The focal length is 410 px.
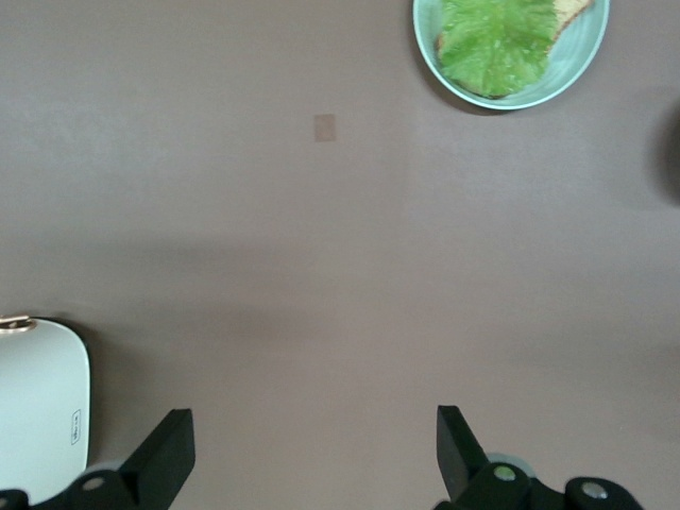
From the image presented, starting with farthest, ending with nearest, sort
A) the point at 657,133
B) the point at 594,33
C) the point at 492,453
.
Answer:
the point at 492,453
the point at 657,133
the point at 594,33

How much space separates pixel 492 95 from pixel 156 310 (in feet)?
1.500

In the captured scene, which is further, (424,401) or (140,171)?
(424,401)

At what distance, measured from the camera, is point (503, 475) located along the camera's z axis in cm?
10.2

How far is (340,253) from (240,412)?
0.781 ft

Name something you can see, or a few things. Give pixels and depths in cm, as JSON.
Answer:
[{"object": "rounded white appliance", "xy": [41, 409], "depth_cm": 42.3}]

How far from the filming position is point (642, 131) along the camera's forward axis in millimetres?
458

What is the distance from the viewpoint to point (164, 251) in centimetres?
48.8

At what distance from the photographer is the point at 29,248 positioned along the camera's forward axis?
0.490 m

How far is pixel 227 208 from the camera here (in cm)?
47.9

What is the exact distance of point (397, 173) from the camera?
1.542 feet

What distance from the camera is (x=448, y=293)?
489 millimetres

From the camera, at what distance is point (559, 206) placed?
0.472 m

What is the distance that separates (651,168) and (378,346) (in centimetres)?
37.4

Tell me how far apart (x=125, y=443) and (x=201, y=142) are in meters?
0.393

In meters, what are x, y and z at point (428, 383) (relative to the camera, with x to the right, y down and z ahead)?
(0.105, 0.152, 0.505)

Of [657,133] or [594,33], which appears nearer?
[594,33]

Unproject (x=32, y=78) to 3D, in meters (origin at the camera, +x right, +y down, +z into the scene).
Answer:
(-0.351, -0.205, 0.462)
